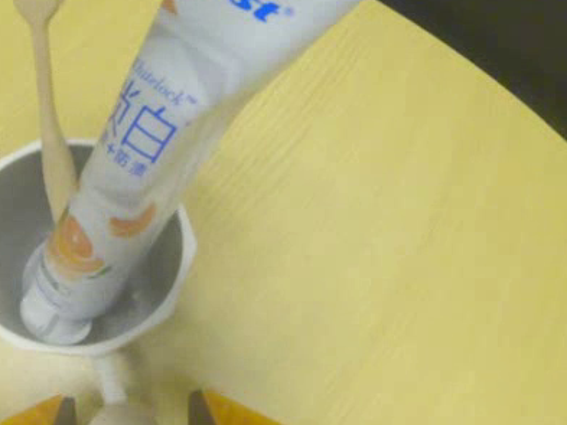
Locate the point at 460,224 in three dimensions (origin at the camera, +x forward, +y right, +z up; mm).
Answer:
(310, 123, -8)

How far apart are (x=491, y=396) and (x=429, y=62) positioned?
0.288 metres

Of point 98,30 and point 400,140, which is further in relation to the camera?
point 400,140

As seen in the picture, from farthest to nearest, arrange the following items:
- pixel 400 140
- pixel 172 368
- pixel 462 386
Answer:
pixel 400 140 > pixel 462 386 > pixel 172 368

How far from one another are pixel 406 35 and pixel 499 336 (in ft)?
0.918

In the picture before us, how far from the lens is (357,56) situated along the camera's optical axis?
14.07 inches

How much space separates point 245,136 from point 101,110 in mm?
91

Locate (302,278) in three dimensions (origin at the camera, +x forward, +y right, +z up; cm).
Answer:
(26.5, 1.2, -4.1)

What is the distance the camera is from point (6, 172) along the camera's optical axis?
139mm

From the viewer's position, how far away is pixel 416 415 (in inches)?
9.69

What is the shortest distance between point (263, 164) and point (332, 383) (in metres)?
0.150

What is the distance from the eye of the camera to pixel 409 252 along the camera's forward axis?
290 mm

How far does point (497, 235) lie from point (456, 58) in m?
0.185

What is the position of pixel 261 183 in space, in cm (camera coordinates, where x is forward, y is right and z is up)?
(28.5, -1.2, 2.0)

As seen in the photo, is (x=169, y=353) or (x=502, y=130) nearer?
(x=169, y=353)

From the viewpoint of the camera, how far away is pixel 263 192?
28.2 centimetres

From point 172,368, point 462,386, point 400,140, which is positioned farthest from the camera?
point 400,140

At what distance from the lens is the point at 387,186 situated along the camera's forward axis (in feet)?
1.009

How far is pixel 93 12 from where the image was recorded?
289mm

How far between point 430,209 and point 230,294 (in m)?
0.149

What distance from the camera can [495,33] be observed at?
441 mm

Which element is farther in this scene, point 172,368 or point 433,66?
point 433,66

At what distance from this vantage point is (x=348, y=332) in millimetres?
258
